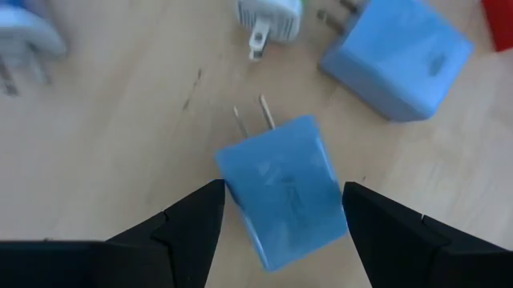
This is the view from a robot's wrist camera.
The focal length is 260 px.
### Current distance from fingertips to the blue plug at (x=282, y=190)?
0.8 centimeters in a straight line.

